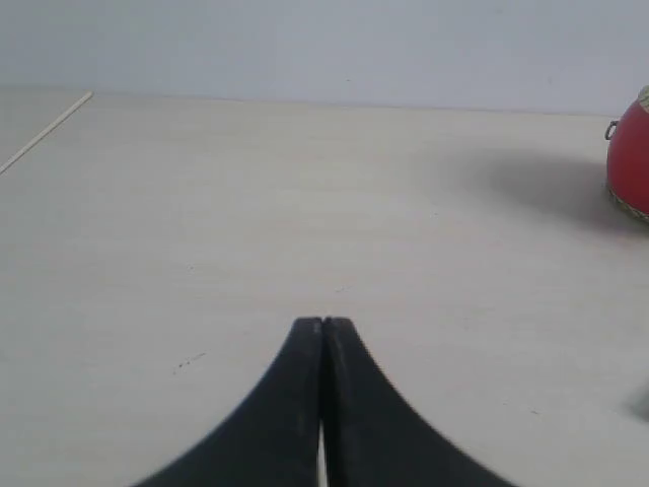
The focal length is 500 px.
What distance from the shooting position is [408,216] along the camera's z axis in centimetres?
46.7

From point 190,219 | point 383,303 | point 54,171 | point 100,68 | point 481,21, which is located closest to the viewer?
point 383,303

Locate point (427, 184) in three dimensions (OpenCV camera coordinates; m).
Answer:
(0.108, -0.038, 0.515)

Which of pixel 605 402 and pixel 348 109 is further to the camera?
pixel 348 109

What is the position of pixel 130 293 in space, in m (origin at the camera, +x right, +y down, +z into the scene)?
(-0.145, 0.055, 0.379)

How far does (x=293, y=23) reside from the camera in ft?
2.028

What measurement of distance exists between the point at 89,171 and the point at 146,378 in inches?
11.19

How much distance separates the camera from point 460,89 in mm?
659

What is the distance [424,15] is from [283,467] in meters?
0.624

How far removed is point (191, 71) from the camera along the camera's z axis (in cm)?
66.0

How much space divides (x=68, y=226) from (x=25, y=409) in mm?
187

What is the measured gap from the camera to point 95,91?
686 millimetres

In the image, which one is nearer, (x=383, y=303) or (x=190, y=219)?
(x=383, y=303)

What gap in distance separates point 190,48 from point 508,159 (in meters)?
0.415

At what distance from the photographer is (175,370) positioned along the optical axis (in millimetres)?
323

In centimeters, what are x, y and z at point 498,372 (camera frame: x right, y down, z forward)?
(11.4, 9.9, 32.6)

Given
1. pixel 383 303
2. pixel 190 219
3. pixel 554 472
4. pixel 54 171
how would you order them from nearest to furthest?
pixel 554 472 → pixel 383 303 → pixel 190 219 → pixel 54 171

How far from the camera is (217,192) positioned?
495 mm

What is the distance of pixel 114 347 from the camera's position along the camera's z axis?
0.338 m

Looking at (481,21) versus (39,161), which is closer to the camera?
(39,161)

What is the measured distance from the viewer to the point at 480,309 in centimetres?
37.1

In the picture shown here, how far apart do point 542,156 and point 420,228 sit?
21.3 centimetres

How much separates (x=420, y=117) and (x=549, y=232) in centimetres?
25.8
